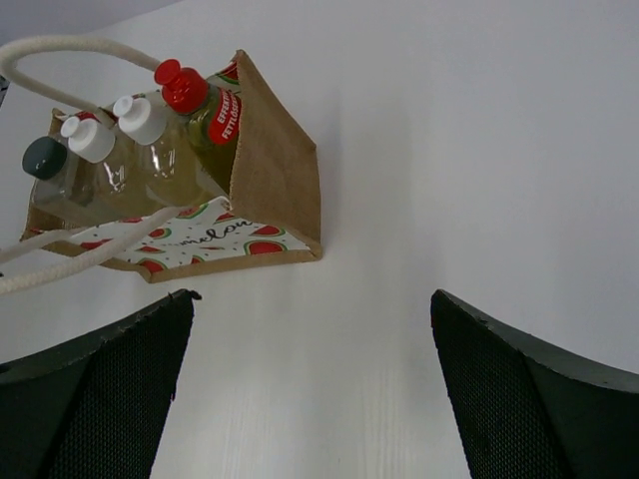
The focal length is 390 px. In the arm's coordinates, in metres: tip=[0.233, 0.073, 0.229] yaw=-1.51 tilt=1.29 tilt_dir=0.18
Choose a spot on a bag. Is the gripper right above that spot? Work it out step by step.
Bag: at (269, 170)
Spot straight below the gripper: (401, 357)
Offset right in the picture ≈ -0.081 m
Offset up in the picture ≈ 0.140 m
Picture right, in the arm's axes = (cos(yaw), sin(yaw)) = (cos(-1.51), sin(-1.51)) = (0.061, -0.998)
Picture up, in the arm's axes = (-sin(yaw), cos(yaw)) = (0.998, 0.061)
Move = offset right * picture right + offset up * picture up = -0.081 * (0.061, -0.998) + 0.140 * (0.998, 0.061) = (0.135, 0.089) m
Target = tip + move = (0.233, 0.073) + (0.135, 0.089) = (0.368, 0.162) m
Distance to move = sqrt(0.135^2 + 0.089^2) = 0.162 m
Lined up (within 0.02 m)? 0.162 >= 0.02, so no
